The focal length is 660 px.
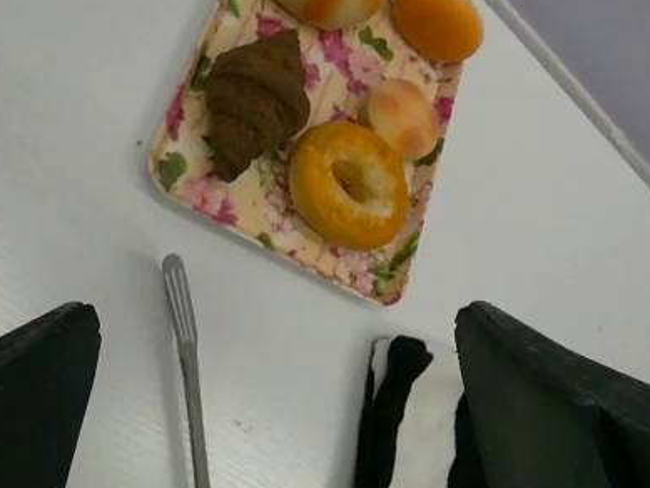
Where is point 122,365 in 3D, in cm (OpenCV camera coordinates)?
(-11.9, 7.1, 38.0)

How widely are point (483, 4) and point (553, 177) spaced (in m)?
0.18

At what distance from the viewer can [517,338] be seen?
11.6 cm

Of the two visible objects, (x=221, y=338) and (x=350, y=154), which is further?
(x=350, y=154)

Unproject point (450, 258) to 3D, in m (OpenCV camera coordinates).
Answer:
(0.103, 0.012, 0.541)

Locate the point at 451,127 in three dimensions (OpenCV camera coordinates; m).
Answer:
(0.110, -0.101, 0.570)

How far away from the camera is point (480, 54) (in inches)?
23.85

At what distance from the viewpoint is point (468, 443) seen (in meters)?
0.50

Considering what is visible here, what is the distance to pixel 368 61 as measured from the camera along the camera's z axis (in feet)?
1.71

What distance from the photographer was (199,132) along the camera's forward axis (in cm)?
43.1

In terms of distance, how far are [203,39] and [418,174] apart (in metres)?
0.20

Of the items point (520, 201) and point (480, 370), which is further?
point (520, 201)

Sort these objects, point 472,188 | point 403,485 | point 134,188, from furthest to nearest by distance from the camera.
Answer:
point 472,188 → point 403,485 → point 134,188

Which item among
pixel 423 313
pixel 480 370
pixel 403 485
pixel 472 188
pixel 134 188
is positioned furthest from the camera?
pixel 472 188

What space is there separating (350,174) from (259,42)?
0.352 ft

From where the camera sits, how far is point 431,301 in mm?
521

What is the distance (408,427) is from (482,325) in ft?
1.20

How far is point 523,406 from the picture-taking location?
107 mm

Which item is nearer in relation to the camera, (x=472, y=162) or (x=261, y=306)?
(x=261, y=306)

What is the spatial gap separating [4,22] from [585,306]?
538mm

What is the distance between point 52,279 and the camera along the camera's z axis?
1.204 ft

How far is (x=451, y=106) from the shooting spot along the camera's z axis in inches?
21.82

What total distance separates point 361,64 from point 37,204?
0.891 ft
